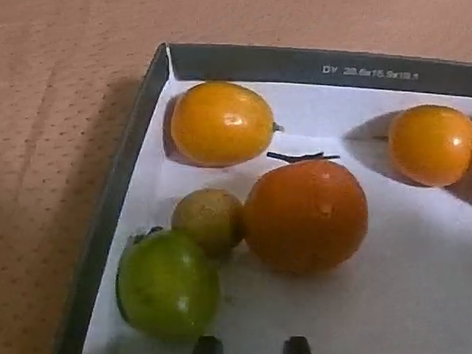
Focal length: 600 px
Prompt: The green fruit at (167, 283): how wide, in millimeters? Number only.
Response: 30

